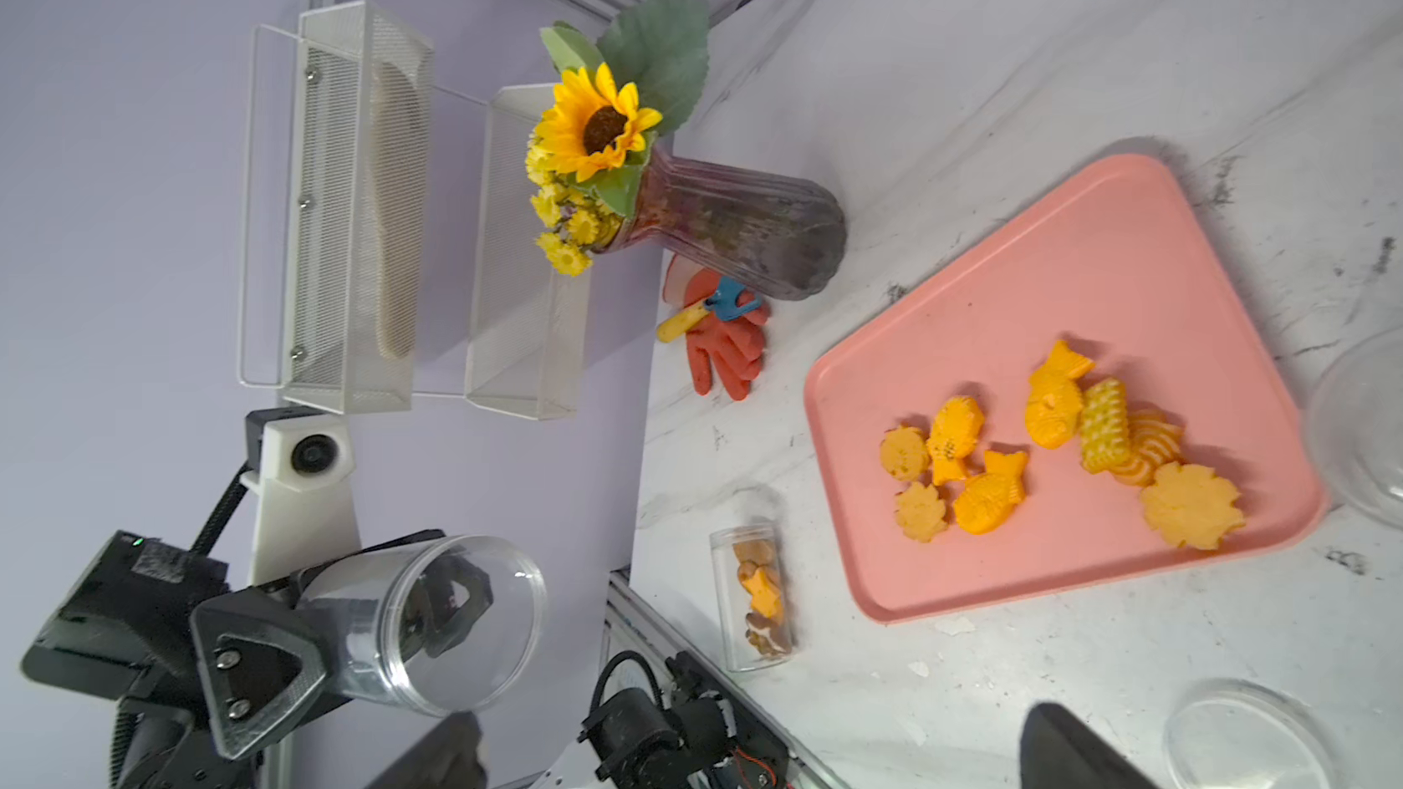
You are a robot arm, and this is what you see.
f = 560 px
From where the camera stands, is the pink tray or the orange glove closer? The pink tray is the nearer one.
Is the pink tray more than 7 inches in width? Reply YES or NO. YES
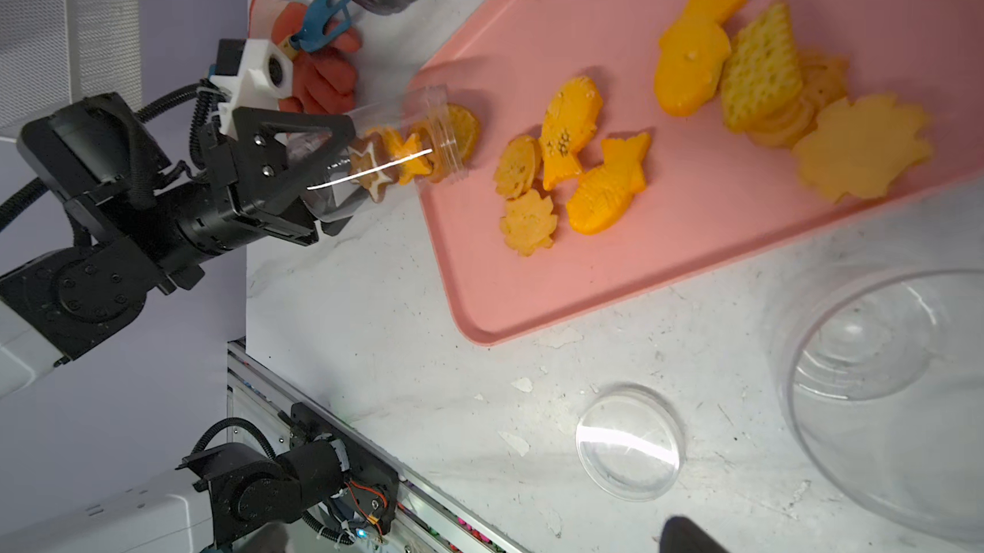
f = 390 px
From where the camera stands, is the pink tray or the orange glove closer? The pink tray is the nearer one.
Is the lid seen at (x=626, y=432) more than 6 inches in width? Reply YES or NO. NO
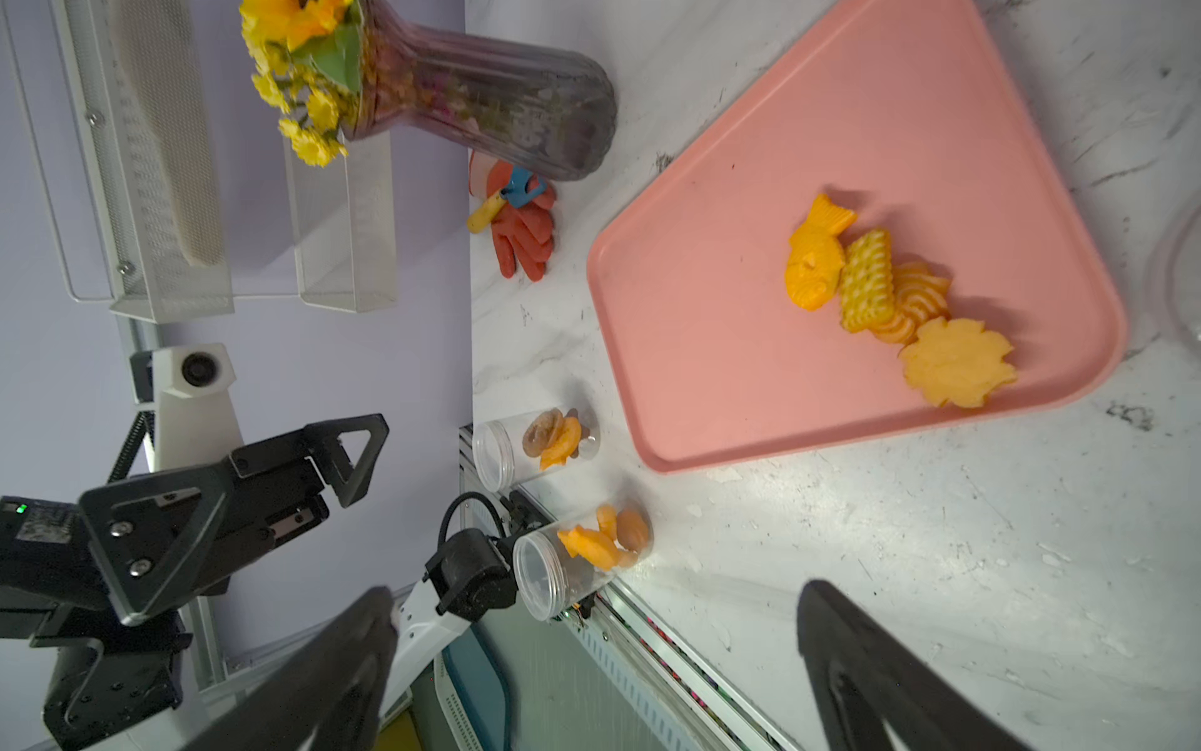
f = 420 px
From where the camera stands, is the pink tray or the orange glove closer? The pink tray is the nearer one.
